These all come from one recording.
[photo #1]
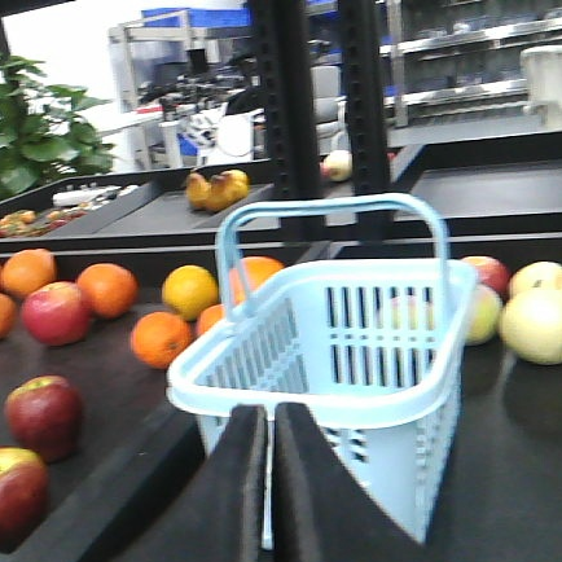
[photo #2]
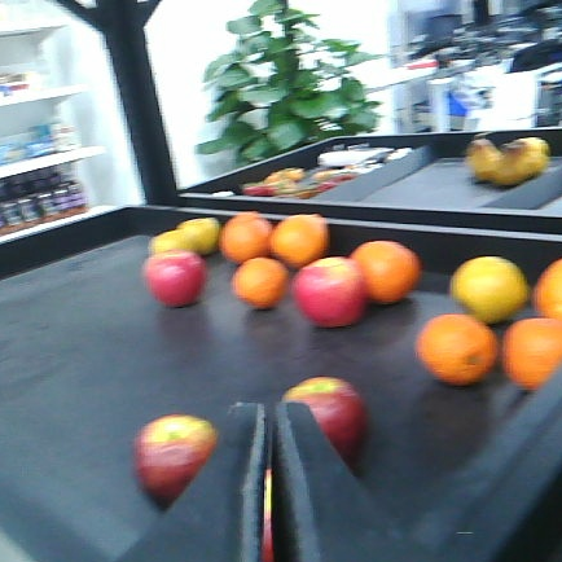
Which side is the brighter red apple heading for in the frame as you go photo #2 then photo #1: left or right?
left

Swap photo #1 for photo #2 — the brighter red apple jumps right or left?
right

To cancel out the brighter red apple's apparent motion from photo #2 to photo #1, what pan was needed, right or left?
left

